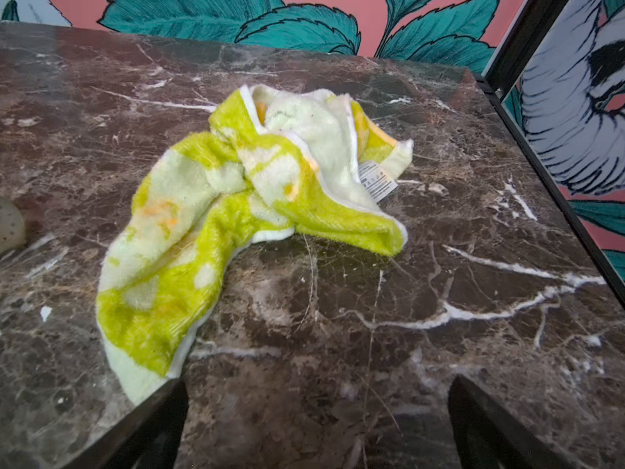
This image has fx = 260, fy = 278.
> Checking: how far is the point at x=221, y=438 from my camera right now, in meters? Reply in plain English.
Along the camera's viewing axis, the point at x=221, y=438 is 0.120 meters out.
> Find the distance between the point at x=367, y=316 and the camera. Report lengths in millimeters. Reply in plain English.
The z-distance from the camera to the point at x=367, y=316 is 158 millimeters.
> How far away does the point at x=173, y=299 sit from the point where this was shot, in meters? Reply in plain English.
Looking through the camera, the point at x=173, y=299 is about 0.143 meters away.
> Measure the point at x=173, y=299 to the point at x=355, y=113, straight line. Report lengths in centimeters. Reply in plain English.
The straight-line distance between the point at x=173, y=299 and the point at x=355, y=113 is 19.1 centimeters.
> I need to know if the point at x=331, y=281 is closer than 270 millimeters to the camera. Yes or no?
Yes.
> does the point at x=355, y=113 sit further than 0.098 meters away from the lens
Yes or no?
Yes.
